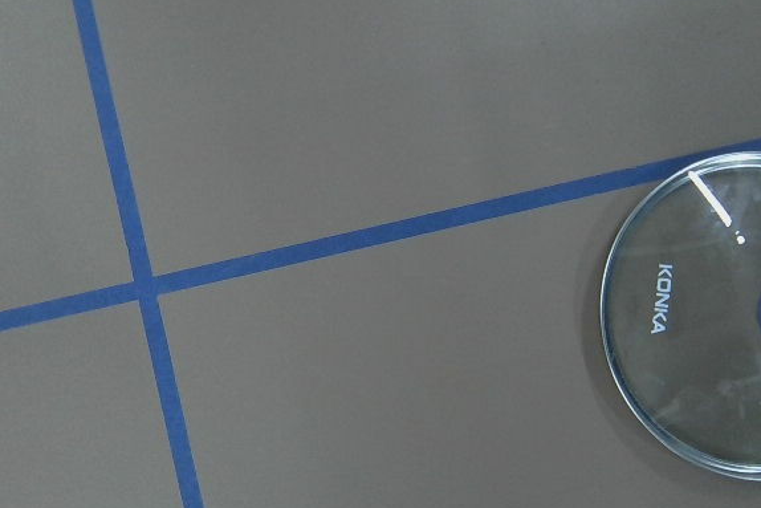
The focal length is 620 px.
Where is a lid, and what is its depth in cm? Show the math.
Location: (695, 268)
Edge pixels: (692, 165), (692, 460)
Size in the image = 460 - 165 = 295 px
True size ≈ 16.2 cm
Distance = focal length * true size / size in the image = 620 * 16.2 / 295 = 34.0 cm
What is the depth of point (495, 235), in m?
0.334
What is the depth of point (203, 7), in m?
0.332
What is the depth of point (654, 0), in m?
0.341
